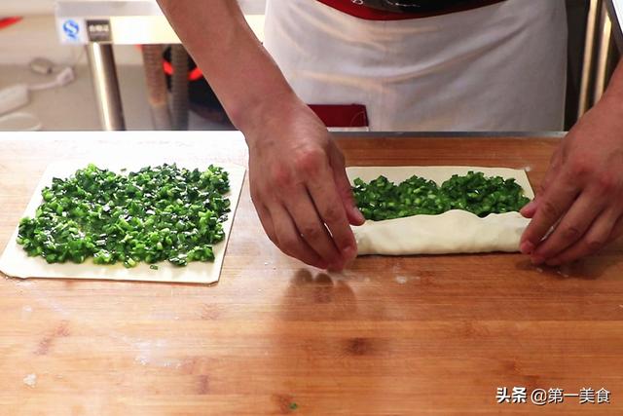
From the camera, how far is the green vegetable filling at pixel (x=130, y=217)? 4.1 feet.
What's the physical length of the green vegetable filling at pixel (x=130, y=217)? 0.7 feet.
